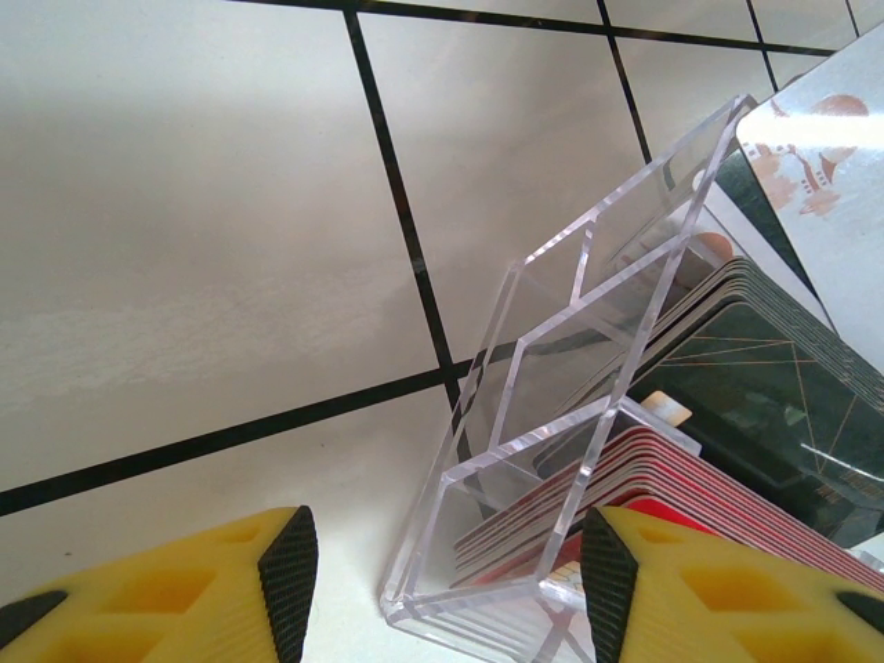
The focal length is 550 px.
1. gripper axis vs the pale card @ (x=829, y=138): inside 4 cm? Return a boolean.
false
2. Teleop check — nudging the hand 6 cm forward, would it still be short of the pale card @ (x=829, y=138)? Return a boolean.
false
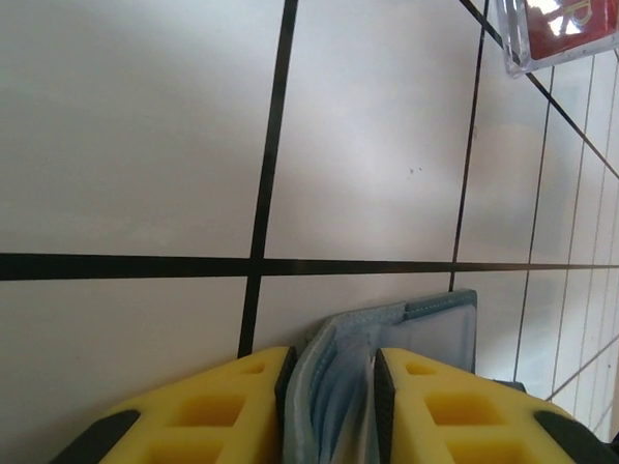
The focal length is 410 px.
3. Teleop check — nudging the hand 20 cm forward, would it still be short of the red cards @ (x=573, y=2)? Return a boolean.
false
